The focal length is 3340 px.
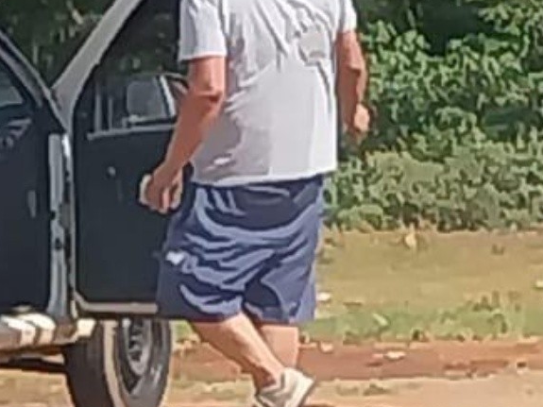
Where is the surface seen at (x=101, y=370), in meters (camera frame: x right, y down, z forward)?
(-0.59, 0.58, 11.60)

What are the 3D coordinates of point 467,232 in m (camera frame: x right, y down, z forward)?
(1.48, 0.22, 25.37)

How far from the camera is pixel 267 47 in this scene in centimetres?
998

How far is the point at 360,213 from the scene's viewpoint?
86.1ft

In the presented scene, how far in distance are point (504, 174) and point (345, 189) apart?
1.33 m

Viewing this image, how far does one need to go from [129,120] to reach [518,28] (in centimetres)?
1847

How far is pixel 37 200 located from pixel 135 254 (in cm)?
37

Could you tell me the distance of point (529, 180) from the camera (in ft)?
88.4

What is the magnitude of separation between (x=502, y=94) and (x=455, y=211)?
9.66ft

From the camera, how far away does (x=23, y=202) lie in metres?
11.0

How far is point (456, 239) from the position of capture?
24.5 metres

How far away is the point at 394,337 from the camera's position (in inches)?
650

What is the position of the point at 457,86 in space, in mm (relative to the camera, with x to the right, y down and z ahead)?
(1616, -1019, 29134)

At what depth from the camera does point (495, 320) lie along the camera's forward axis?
17.4 m

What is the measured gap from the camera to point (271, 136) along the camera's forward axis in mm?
9988

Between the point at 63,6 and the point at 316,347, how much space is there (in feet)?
61.6

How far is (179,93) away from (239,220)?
93cm

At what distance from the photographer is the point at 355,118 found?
33.2 feet
